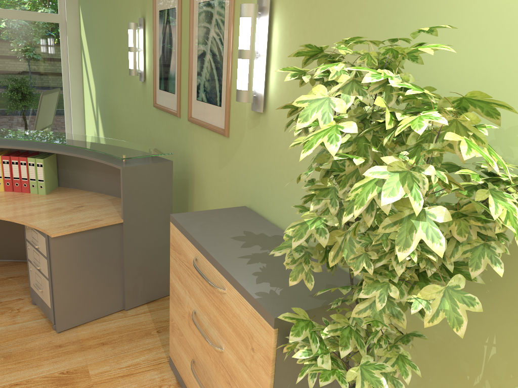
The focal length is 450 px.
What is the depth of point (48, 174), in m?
3.492
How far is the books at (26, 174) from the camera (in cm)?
354.1
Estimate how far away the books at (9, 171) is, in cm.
354.6
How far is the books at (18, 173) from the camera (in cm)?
354.6
